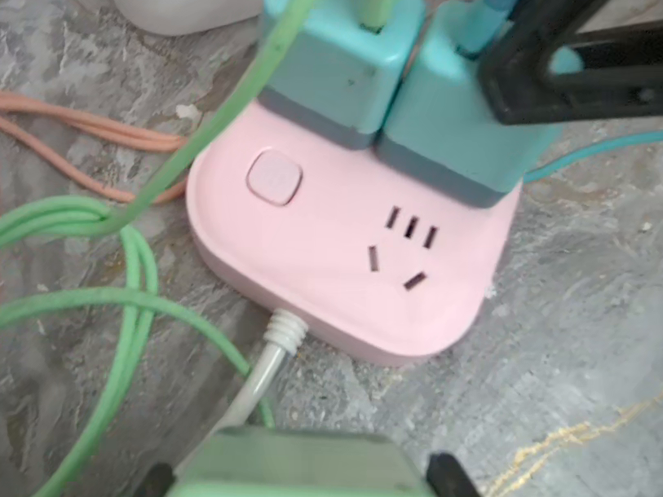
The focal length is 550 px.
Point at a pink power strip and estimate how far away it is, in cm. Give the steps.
Position in the image: (328, 235)
Endpoints: (186, 190), (487, 288)
Apparent span = √((487 - 186)² + (288 - 190)²) = 317 px
True span ≈ 9.5 cm
Distance = focal length × true span / apparent span = 550 × 9.5 / 317 = 16.5 cm
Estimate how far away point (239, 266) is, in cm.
16.1
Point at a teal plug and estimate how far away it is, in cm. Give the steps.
Position in the image: (448, 143)
Endpoints: (407, 74), (550, 144)
Apparent span = √((550 - 407)² + (144 - 74)²) = 159 px
True span ≈ 4.0 cm
Distance = focal length × true span / apparent span = 550 × 4.0 / 159 = 13.8 cm
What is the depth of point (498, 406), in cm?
18.4
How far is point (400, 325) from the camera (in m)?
0.159
